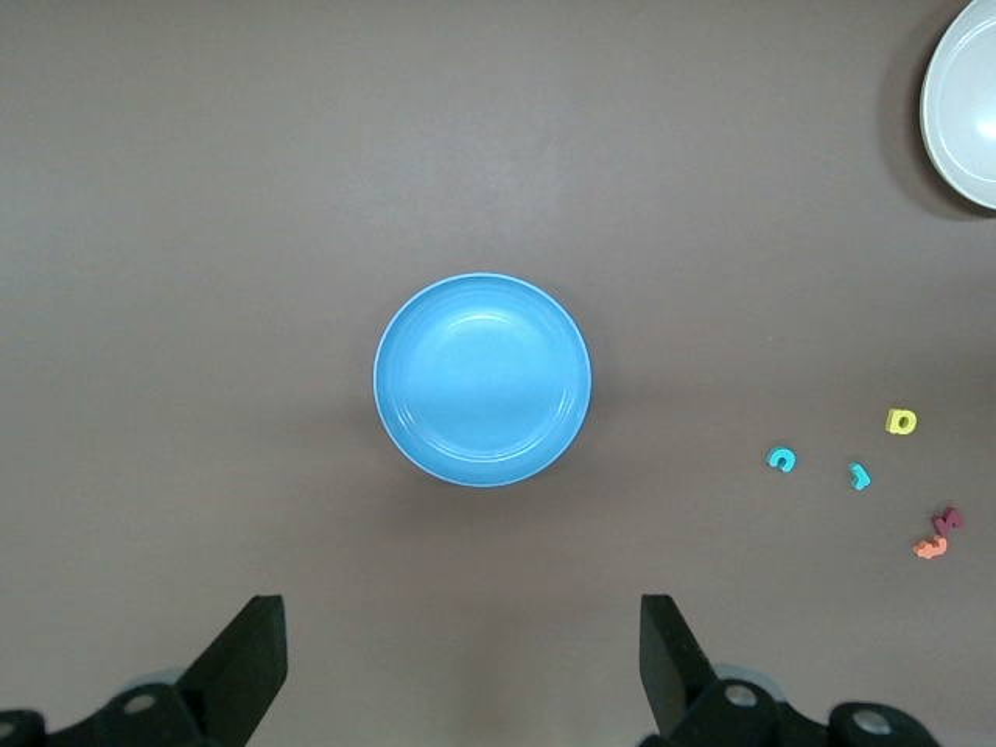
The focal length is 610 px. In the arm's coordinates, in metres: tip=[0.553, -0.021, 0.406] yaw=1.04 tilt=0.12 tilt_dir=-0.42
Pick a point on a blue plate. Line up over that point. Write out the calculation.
Blue plate: at (483, 369)
Going straight down, the gripper lands at: (486, 358)
Offset right in the image ≈ -0.002 m
Offset up in the image ≈ -0.010 m
Image right, in the arm's axes = (cos(yaw), sin(yaw)) = (cos(1.04), sin(1.04)) = (0.506, 0.862)
Image up, in the arm's axes = (-sin(yaw), cos(yaw)) = (-0.862, 0.506)
Move = offset right × image right + offset up × image up = -0.002 × (0.506, 0.862) + (-0.010) × (-0.862, 0.506) = (0.008, -0.007) m
New position = tip + move = (0.553, -0.021) + (0.008, -0.007) = (0.561, -0.028) m
Distance to move = √(0.008² + (-0.007)²) = 0.011 m
Already lined up (within 0.02 m)? 0.011 < 0.02, so yes
